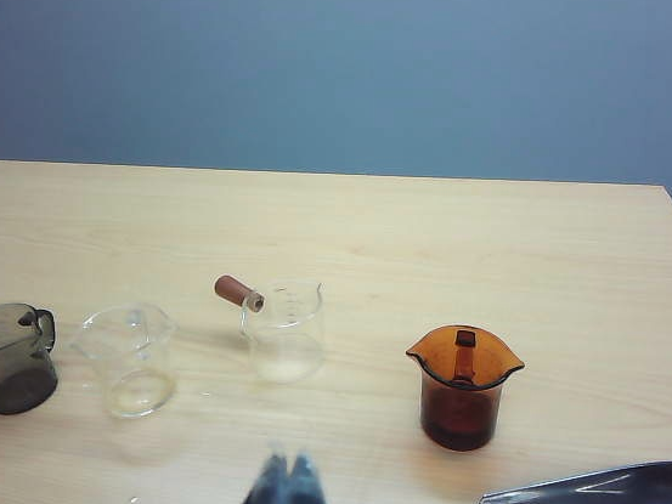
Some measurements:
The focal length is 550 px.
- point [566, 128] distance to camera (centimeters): 86.0
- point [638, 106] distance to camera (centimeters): 83.0
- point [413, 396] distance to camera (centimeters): 40.4
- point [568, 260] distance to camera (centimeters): 54.9
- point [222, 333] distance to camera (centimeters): 47.4
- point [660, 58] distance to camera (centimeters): 79.2
